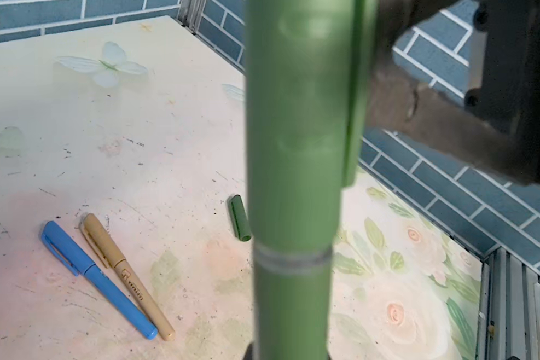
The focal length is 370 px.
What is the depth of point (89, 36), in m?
0.554
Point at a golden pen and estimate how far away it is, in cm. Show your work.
Location: (98, 239)
Edges: (83, 218), (169, 340)
Span in the image = sqrt((169 - 83)^2 + (340 - 218)^2) = 149 px
Real span ≈ 13.3 cm
Depth = focal length * real span / span in the image = 370 * 13.3 / 149 = 33.0 cm
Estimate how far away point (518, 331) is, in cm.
50.0
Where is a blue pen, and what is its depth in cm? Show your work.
Location: (58, 241)
Edges: (43, 227), (154, 337)
Span in the image = sqrt((154 - 43)^2 + (337 - 227)^2) = 156 px
Real span ≈ 13.4 cm
Depth = focal length * real span / span in the image = 370 * 13.4 / 156 = 31.8 cm
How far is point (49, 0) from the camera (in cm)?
50.2
